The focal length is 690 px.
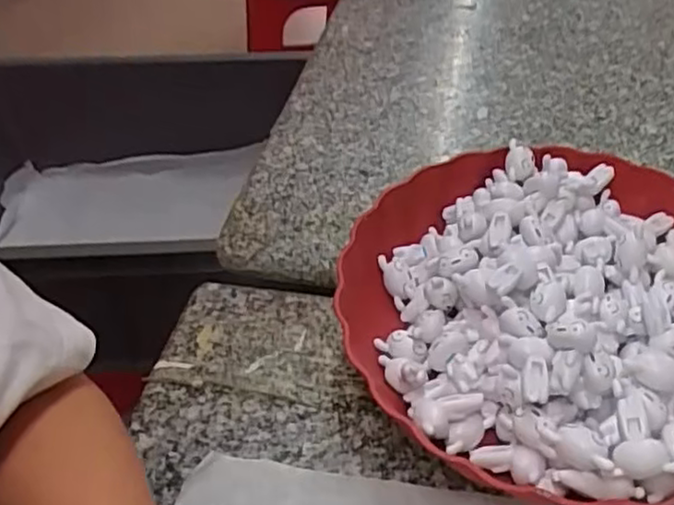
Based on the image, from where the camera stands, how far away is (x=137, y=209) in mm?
1025

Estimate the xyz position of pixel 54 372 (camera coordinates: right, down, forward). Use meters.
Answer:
(-0.123, 0.053, 0.311)

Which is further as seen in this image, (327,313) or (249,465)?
(327,313)

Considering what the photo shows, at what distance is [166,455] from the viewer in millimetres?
365

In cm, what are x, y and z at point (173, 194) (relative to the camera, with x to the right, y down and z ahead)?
(-23.3, -8.2, 101.3)

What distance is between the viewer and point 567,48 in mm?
673

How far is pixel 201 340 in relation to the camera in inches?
16.69

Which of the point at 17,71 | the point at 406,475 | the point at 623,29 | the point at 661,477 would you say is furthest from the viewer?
the point at 17,71

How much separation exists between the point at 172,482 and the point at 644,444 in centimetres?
22.6

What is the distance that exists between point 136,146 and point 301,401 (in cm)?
68.0

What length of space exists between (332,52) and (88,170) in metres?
0.45

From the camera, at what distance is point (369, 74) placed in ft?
2.16

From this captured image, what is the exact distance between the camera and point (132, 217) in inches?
40.48

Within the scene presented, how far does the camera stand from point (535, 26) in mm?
718

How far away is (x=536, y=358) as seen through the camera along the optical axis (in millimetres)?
334

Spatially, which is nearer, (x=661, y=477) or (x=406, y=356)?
(x=661, y=477)

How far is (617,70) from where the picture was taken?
643mm

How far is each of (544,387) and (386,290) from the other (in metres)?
0.12

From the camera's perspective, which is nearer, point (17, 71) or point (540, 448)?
point (540, 448)

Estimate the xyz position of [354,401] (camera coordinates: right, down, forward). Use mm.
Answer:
(10, 82, 384)

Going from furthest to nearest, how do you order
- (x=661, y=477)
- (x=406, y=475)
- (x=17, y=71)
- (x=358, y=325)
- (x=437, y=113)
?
1. (x=17, y=71)
2. (x=437, y=113)
3. (x=358, y=325)
4. (x=406, y=475)
5. (x=661, y=477)

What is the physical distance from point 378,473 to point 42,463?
0.509 ft

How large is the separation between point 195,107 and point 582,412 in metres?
0.70
